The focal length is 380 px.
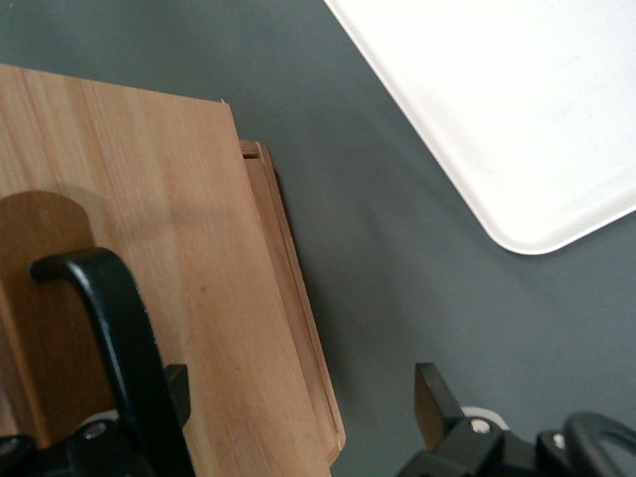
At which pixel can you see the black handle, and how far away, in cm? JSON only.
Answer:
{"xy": [124, 348], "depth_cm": 9.8}

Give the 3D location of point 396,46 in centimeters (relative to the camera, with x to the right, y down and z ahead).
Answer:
(6.0, -15.8, 31.1)

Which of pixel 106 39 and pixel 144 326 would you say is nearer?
pixel 144 326

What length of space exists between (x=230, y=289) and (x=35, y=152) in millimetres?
95

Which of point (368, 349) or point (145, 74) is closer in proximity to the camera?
point (368, 349)

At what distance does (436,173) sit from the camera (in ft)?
1.034

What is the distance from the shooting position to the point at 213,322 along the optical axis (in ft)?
0.573

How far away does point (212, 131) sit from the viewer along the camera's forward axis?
0.654 feet

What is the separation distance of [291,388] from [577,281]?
8.70 inches

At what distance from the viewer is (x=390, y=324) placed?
365mm

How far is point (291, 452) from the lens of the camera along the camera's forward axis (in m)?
0.198

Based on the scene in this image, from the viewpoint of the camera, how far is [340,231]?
37.4 centimetres

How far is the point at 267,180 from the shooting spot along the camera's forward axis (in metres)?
0.389

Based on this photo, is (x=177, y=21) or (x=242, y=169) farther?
(x=177, y=21)

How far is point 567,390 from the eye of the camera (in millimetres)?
295

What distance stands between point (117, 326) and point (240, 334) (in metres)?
0.093

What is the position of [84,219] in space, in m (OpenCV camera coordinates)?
(-0.086, -0.007, 0.137)

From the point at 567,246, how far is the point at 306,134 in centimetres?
24.2
